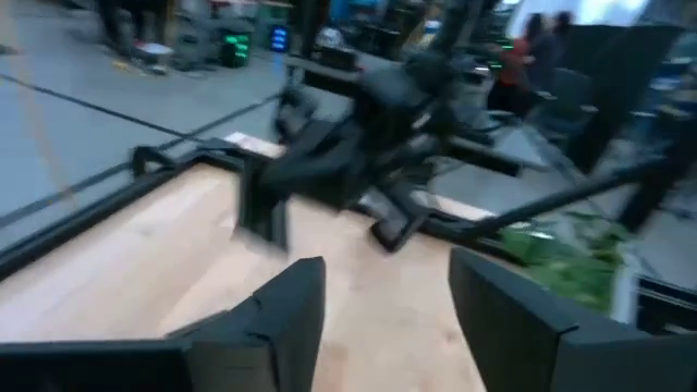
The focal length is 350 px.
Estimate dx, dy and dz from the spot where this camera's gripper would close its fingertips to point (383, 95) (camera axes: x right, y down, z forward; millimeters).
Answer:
(15, -99, 162)

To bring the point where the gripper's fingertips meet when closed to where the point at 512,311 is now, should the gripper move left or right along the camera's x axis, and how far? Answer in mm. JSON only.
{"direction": "right", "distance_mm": 22}

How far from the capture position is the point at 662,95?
13.417 feet

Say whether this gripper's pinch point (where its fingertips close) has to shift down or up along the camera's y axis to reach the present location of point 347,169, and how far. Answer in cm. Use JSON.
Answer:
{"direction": "up", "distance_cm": 4.3}

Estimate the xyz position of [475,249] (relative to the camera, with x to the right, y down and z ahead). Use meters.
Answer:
(0.215, 0.087, 0.610)

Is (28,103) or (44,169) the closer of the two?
(44,169)

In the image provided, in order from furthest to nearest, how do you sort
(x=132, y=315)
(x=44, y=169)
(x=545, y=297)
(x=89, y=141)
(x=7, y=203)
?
(x=89, y=141), (x=44, y=169), (x=7, y=203), (x=132, y=315), (x=545, y=297)

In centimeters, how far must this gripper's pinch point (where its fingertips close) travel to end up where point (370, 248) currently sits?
44.1

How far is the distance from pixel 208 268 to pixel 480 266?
1.319 feet

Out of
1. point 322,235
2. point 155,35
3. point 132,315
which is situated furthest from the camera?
point 155,35

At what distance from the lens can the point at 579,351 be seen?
0.173ft

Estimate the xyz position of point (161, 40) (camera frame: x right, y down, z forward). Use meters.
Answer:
(-2.180, -1.826, 4.018)

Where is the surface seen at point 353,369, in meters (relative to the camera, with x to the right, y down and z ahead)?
(0.002, 0.174, 0.359)

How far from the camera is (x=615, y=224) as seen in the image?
52.5 cm

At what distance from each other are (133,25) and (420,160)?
4690mm

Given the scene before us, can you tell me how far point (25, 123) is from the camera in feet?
7.394

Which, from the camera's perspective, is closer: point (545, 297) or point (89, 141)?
point (545, 297)

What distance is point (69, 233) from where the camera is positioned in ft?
1.339

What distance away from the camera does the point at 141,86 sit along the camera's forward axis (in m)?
3.337

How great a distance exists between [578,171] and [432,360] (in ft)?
13.321

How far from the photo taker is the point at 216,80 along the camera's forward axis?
4.067 m

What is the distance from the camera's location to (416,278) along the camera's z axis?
0.510 m

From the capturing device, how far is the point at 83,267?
1.256ft

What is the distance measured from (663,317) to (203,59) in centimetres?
495.8

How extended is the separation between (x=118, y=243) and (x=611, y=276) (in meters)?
0.665

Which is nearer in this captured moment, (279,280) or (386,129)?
(279,280)

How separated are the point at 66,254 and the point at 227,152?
0.322m
